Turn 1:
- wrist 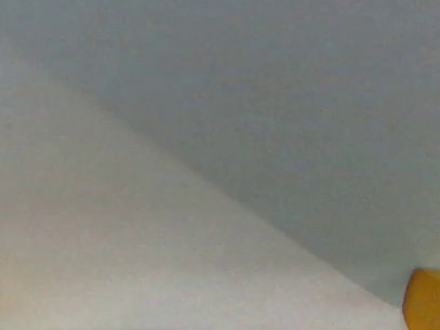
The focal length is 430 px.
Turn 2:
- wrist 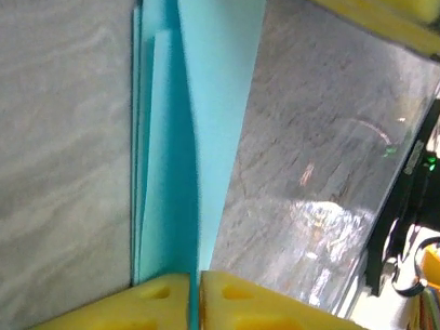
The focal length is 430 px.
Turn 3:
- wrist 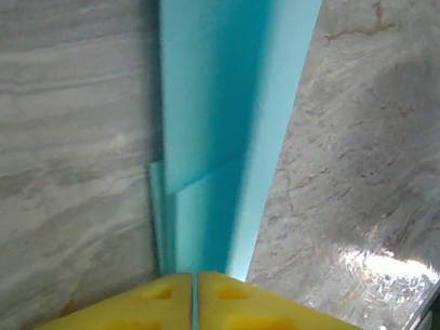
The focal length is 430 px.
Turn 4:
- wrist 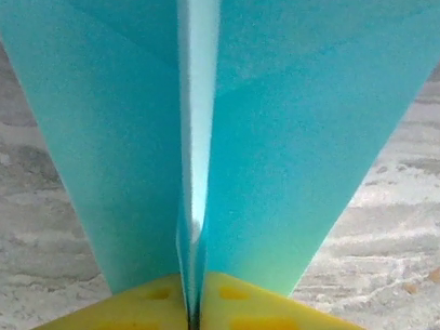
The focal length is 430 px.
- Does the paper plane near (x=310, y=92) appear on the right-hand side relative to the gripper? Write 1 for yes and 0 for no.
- 1
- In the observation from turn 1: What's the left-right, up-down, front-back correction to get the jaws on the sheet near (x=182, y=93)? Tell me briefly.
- 2 mm to the left, 47 mm up and 1 mm back, relative to the hand.
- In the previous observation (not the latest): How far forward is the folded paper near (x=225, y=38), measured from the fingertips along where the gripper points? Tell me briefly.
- 28 mm from the fingertips.
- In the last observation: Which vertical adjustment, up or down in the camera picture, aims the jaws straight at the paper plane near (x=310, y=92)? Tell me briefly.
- Up from the camera's view.
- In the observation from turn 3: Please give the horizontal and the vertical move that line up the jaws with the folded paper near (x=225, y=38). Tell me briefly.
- 7 mm to the right and 50 mm up.
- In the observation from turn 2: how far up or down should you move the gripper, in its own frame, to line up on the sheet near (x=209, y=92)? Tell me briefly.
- It's 41 mm up.
